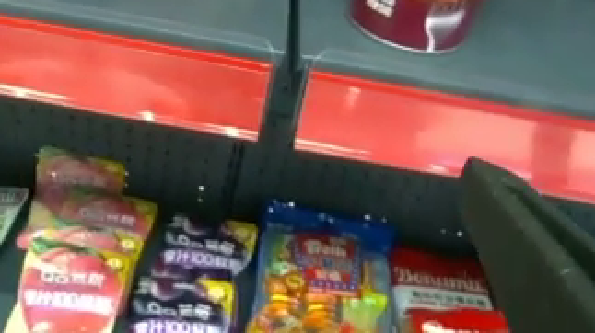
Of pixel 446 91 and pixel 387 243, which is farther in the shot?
pixel 387 243

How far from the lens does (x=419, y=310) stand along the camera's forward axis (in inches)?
27.41

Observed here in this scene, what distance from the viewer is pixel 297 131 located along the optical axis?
1.022 feet

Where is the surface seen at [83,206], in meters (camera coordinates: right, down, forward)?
(-0.248, 0.047, 0.668)

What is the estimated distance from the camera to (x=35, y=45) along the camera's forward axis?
0.936 ft

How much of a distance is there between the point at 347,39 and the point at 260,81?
6.1 centimetres

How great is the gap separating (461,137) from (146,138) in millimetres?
447

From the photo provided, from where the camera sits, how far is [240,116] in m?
0.303

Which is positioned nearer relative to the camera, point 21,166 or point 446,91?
point 446,91

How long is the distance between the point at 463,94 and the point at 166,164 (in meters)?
0.458

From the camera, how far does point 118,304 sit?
594 millimetres

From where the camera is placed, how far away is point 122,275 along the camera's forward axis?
2.005 ft

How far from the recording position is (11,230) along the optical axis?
644 mm

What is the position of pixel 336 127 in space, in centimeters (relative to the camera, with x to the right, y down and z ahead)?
(1.8, -1.9, 31.1)

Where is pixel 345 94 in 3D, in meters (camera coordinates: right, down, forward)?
(0.022, -0.035, 0.307)

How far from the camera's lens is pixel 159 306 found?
24.64 inches

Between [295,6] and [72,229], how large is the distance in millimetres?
405

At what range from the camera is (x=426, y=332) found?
0.667 meters

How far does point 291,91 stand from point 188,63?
5.6cm

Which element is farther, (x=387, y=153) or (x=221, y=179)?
(x=221, y=179)

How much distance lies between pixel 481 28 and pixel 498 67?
4.2 centimetres
